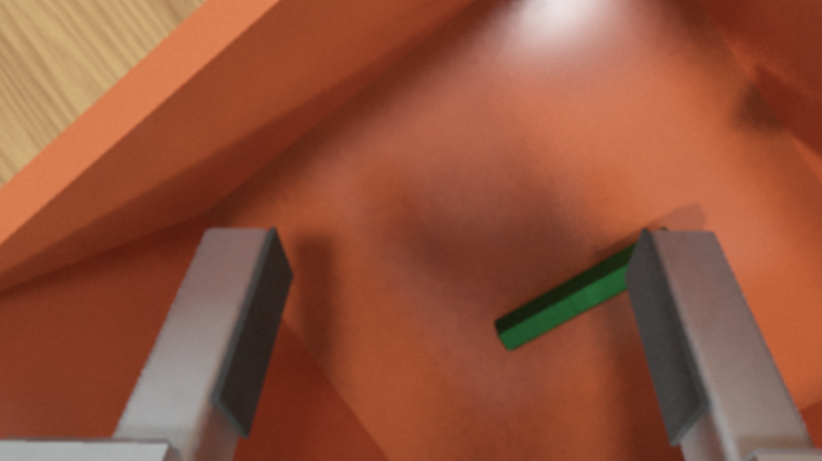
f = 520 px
How far does the hand have to reach forward to get level with the bin @ (550, 106)? Tell me briefly.
Answer:
1.8 inches more.
Would a 1 inch advance of the TCP along its approach vector fall short of the driver bit @ (565, 302)?
Answer:
no
Please report the left/right offset of the driver bit @ (565, 302) from the gripper. Tell me briefly.
Answer:
Should be 1.1 inches right.
To get my fingers lined up with the bin @ (550, 106), which way and how far do I move sideways? Tell me briefly.
Answer:
Estimate: 0.9 inches right.
